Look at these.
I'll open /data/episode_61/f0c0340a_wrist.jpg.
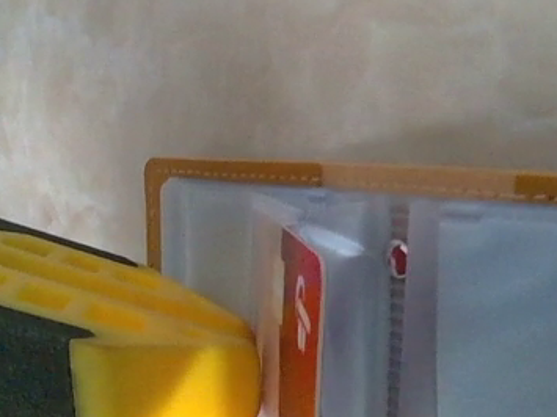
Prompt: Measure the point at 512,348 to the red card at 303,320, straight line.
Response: 3.0 centimeters

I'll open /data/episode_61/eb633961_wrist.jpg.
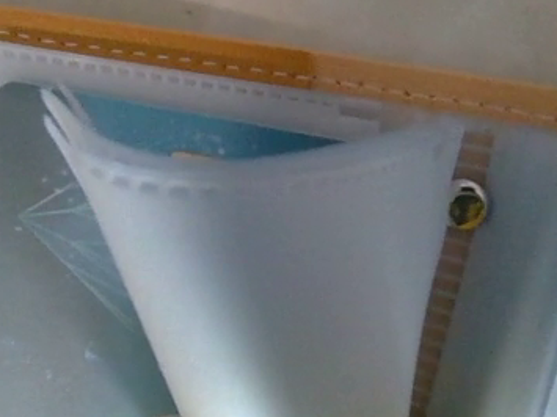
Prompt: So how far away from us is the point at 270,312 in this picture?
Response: 6.6 centimeters

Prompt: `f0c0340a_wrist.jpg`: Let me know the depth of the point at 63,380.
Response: 8.6 centimeters

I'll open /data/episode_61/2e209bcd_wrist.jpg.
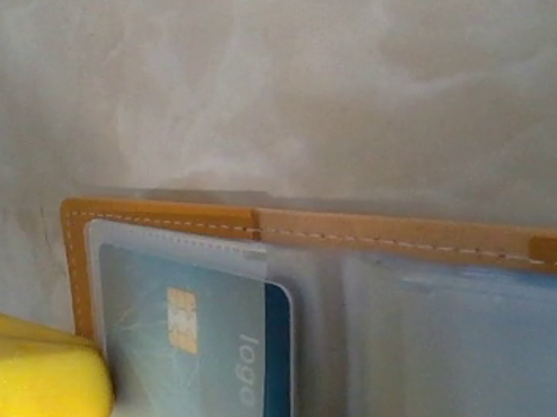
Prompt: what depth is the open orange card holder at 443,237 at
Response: 8.0 centimeters

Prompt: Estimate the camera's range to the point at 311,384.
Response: 9.5 centimeters

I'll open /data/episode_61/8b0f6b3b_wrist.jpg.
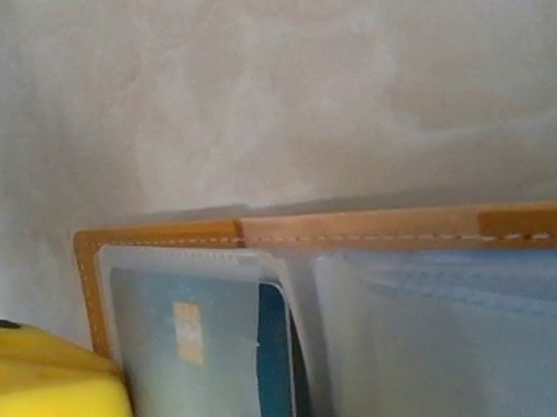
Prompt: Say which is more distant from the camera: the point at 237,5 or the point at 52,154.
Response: the point at 52,154

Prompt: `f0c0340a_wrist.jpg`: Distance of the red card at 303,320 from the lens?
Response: 9.4 centimeters

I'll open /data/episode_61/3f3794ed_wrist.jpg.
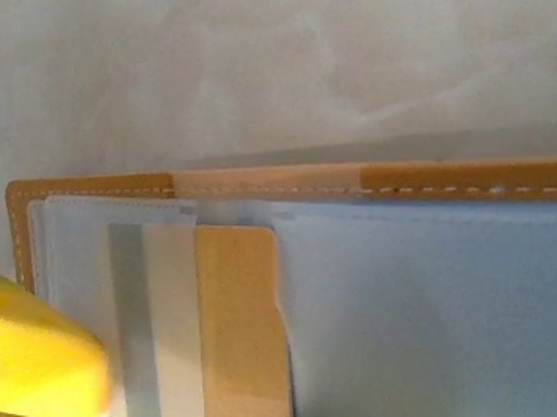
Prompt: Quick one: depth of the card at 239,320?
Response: 9.8 centimeters

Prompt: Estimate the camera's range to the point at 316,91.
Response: 9.2 centimeters

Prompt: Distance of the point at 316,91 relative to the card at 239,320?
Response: 3.8 centimeters

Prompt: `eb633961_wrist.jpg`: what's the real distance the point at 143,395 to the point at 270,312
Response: 3.4 centimeters

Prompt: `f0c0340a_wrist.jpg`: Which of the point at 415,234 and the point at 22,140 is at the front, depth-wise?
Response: the point at 415,234

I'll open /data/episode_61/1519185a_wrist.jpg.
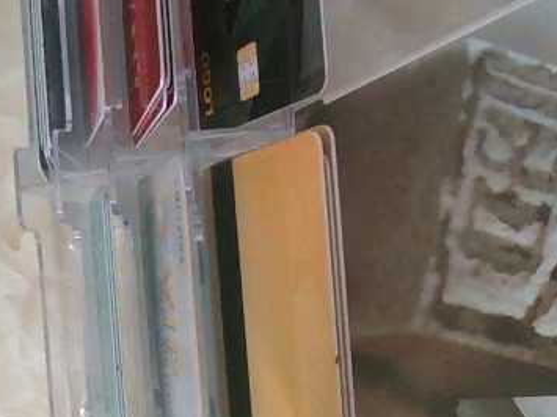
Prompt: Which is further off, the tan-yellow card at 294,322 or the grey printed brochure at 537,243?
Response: the grey printed brochure

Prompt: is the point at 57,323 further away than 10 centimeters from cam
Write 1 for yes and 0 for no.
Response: 1

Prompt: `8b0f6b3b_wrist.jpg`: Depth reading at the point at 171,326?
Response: 11.9 centimeters

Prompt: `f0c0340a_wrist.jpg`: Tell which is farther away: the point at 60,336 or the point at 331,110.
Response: the point at 331,110

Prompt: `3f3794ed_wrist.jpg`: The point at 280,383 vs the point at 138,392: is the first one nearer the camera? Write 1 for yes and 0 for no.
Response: 1

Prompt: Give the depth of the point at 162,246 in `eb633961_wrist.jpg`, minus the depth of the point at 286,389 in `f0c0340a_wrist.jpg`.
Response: -3.3 centimeters

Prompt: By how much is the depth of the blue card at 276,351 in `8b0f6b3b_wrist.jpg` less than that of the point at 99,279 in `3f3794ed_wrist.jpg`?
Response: 3.2 centimeters

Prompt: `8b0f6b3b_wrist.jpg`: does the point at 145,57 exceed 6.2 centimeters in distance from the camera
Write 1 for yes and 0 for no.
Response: 1

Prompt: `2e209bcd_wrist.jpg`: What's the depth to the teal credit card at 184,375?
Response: 11.2 centimeters

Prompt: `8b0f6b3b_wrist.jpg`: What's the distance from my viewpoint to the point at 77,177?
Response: 14.2 centimeters

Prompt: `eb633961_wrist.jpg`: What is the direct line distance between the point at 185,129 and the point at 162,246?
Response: 2.2 centimeters

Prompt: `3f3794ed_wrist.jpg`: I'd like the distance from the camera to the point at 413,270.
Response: 7.6 centimeters

